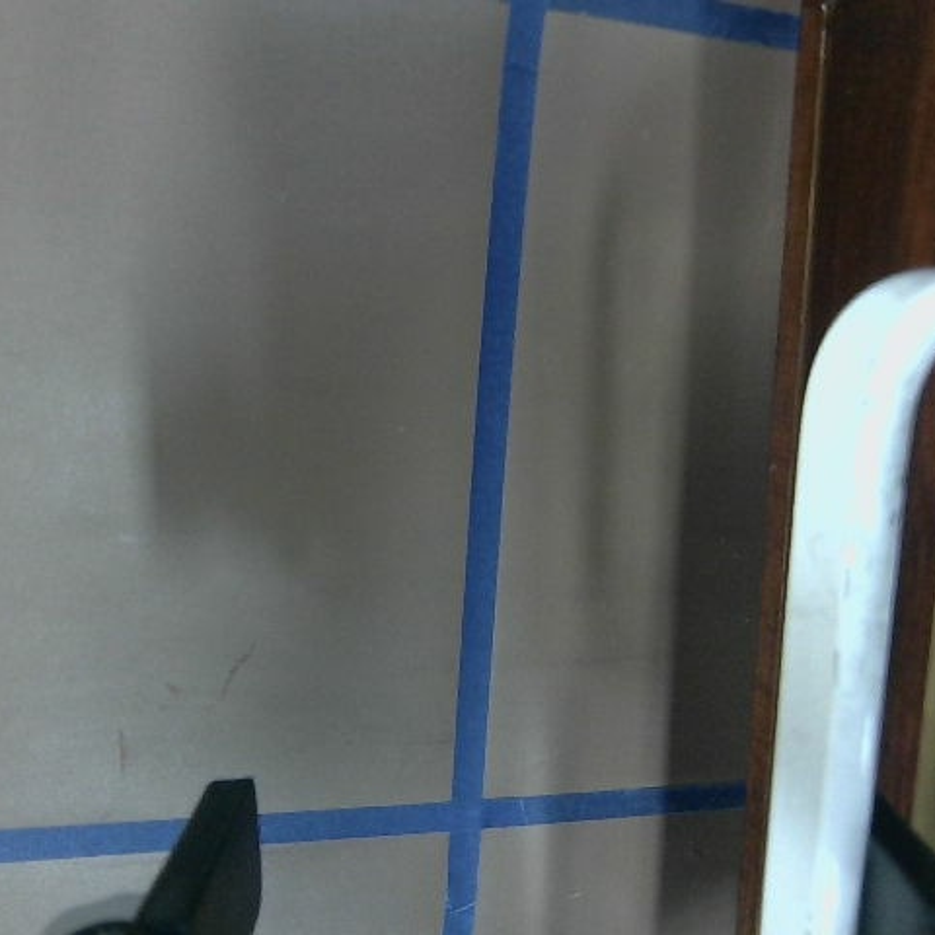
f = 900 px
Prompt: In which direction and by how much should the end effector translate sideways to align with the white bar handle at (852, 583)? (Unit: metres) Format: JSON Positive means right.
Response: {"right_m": 0.045}

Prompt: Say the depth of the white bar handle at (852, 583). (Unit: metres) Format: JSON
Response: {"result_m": 0.131}

